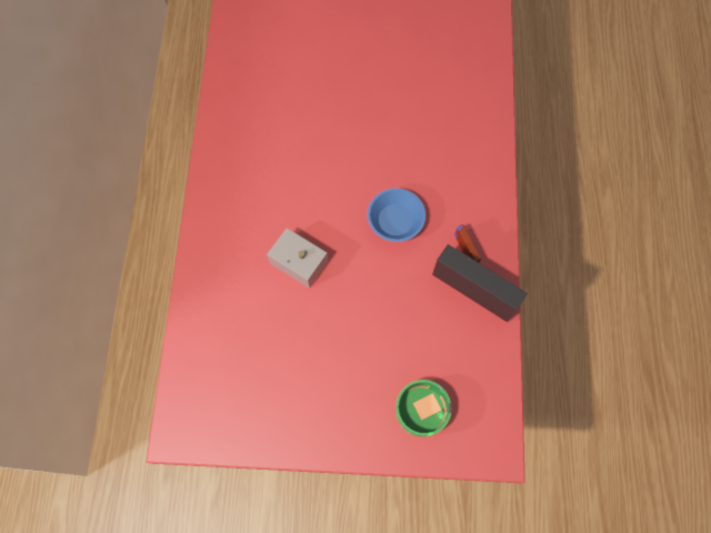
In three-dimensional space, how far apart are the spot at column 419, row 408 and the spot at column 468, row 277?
approximately 19.8 cm
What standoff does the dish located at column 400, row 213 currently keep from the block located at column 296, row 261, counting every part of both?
approximately 8.0 cm
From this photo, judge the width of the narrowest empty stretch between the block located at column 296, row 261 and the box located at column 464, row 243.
approximately 19.8 cm
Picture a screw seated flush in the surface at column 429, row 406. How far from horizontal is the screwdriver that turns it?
approximately 90 degrees
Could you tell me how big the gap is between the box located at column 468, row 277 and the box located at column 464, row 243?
approximately 1.3 cm
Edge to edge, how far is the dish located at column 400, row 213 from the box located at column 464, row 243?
approximately 4.9 cm
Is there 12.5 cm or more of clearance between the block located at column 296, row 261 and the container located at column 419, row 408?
yes
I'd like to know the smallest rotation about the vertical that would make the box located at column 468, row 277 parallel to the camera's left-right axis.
approximately 34 degrees
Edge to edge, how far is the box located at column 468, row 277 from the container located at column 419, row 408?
approximately 14.2 cm
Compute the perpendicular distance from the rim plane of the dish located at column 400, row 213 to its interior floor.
approximately 2.0 cm
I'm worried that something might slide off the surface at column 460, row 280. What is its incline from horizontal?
approximately 89 degrees
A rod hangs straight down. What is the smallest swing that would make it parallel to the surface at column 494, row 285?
approximately 89 degrees
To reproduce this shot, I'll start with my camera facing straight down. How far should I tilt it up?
approximately 19 degrees
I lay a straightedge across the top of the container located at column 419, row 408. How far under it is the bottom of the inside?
approximately 3.4 cm
